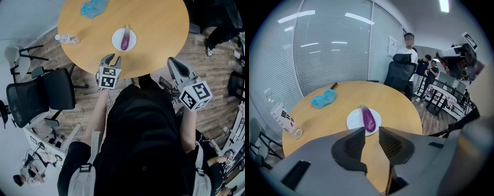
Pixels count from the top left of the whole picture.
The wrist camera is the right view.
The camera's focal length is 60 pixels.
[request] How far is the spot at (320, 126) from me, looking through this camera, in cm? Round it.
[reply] 19 cm
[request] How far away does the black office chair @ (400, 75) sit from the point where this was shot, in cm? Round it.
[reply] 80 cm
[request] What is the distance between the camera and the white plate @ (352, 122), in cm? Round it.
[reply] 23 cm
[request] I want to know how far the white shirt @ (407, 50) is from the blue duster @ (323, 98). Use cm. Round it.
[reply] 145 cm
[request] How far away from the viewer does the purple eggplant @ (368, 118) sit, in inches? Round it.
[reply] 8 in
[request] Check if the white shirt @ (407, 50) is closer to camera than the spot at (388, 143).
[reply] no
